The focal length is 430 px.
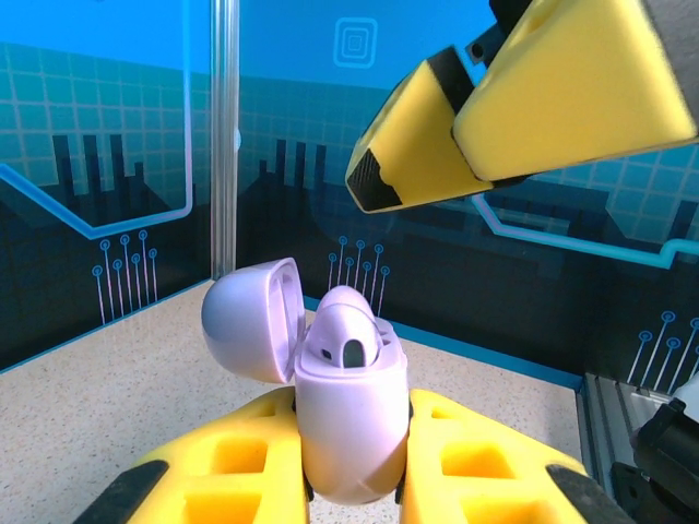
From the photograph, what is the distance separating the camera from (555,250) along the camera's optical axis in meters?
0.665

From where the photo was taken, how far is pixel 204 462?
6.4 cm

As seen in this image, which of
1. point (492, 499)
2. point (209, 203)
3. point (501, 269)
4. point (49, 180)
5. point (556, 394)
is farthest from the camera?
point (209, 203)

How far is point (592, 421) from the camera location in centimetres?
57.6

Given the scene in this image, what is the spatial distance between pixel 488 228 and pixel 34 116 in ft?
2.200

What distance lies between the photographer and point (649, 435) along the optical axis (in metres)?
0.369

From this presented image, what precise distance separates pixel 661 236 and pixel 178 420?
69.4cm

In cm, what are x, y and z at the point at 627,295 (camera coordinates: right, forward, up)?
(42.2, 63.9, -5.2)

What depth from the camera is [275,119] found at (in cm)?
80.5

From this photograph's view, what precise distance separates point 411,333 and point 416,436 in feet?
2.364

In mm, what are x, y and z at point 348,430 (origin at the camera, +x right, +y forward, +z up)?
(0, 66, -27)

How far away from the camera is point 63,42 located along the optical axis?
1.834ft

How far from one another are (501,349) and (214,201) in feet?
2.060

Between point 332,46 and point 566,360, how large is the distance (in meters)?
0.660

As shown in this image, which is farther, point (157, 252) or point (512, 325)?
point (157, 252)

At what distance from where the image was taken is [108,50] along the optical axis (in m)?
0.614

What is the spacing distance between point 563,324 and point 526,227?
17.1 centimetres

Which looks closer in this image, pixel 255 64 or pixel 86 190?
pixel 86 190

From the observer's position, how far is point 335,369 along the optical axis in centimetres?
6.9

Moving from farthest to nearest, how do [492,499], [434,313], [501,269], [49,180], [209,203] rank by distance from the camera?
[209,203]
[434,313]
[501,269]
[49,180]
[492,499]

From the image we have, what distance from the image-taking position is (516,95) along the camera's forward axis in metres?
0.082

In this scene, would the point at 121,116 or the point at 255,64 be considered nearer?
the point at 121,116

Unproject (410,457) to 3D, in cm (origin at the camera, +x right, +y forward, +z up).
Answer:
(0.9, 6.4, -3.0)
